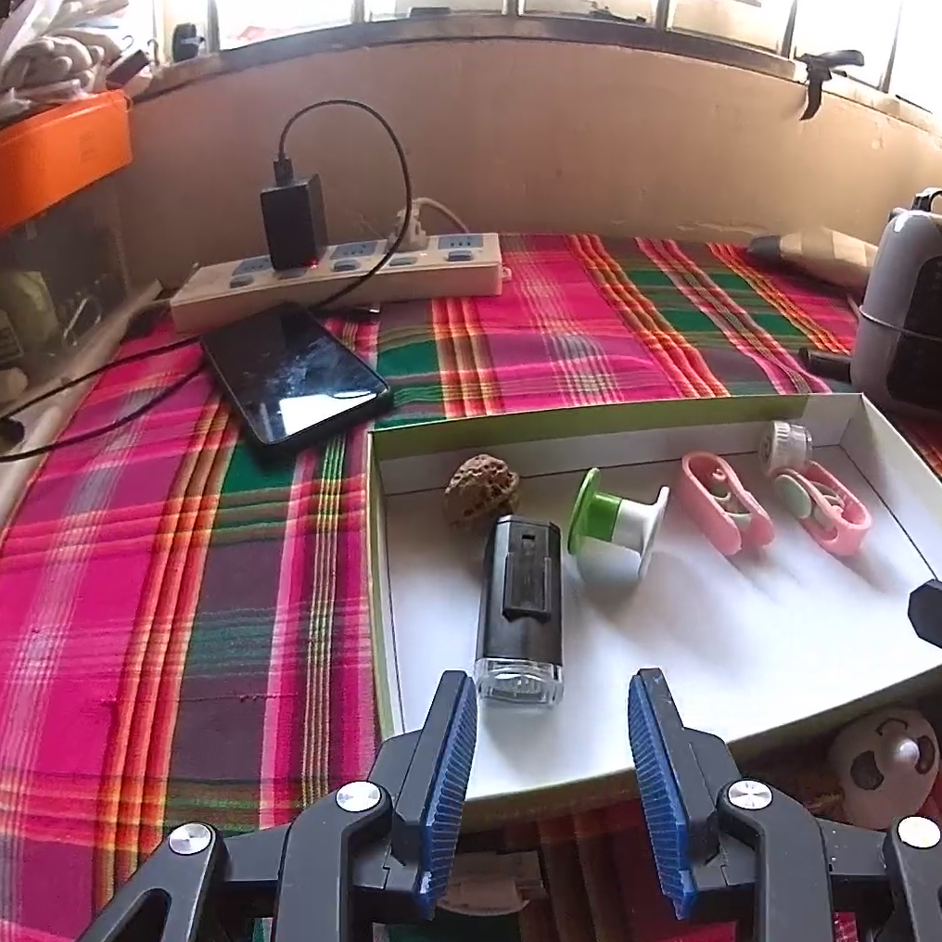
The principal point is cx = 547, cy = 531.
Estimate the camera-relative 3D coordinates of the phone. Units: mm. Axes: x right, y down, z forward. (-142, -90, 282)
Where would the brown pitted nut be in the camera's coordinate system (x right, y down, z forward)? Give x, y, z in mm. (-25, -18, 207)
